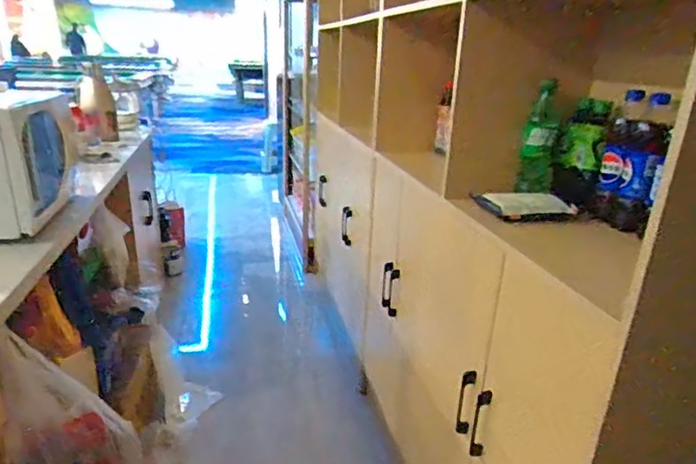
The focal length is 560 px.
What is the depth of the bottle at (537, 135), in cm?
110.3
